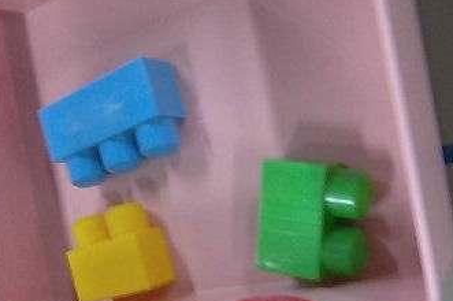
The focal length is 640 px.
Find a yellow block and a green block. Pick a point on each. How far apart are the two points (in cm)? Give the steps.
Yellow block: at (119, 260), depth ≈ 40.3 cm
Green block: at (311, 240), depth ≈ 33.4 cm
Gap in the image plane ≈ 11.3 cm
Depth gap = 40.3 - 33.4 = 6.9 cm
Straight-line distance = sqrt(gap in the image plane^2 + depth gap^2) = sqrt(11.3^2 + 6.9^2) = 13.2 cm
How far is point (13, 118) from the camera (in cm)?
43.8
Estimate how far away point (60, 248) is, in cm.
45.1
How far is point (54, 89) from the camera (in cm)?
45.8
